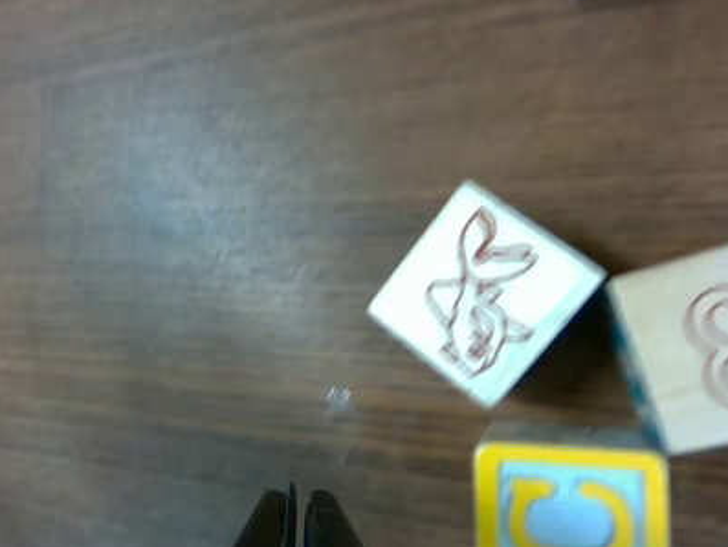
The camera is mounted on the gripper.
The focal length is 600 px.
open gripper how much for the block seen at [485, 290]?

approx. 2.9 centimeters

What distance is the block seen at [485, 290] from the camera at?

approx. 10.5 centimeters

